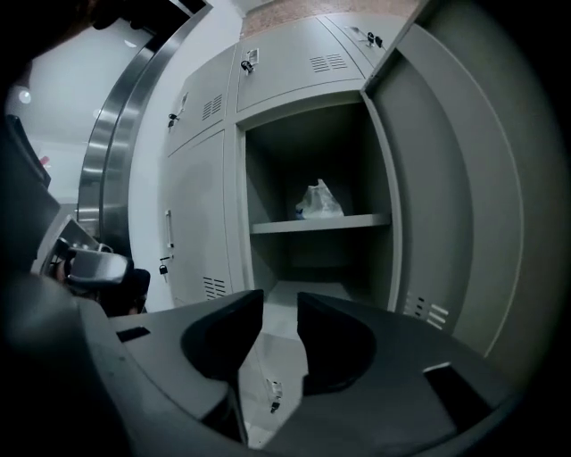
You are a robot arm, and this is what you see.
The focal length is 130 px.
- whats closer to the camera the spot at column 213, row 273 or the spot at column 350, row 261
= spot at column 213, row 273
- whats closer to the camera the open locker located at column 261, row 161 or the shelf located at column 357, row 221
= shelf
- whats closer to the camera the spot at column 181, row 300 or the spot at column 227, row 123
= spot at column 227, row 123
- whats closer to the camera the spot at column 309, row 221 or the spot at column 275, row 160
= spot at column 309, row 221
